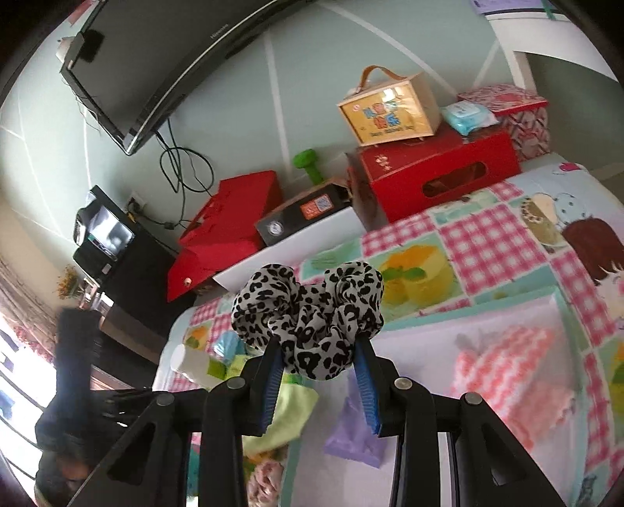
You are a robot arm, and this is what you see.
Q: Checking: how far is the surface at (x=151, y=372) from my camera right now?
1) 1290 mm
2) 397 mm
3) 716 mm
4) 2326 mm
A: 3
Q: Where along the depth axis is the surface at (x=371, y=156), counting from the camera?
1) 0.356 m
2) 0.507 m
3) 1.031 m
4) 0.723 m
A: 2
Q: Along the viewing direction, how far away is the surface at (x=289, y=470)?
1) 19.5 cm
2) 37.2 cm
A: 1
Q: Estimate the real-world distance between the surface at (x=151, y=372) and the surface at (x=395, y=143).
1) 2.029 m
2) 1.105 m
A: 2
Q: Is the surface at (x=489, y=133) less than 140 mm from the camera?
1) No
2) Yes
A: 1
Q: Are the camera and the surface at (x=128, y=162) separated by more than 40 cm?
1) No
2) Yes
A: 2
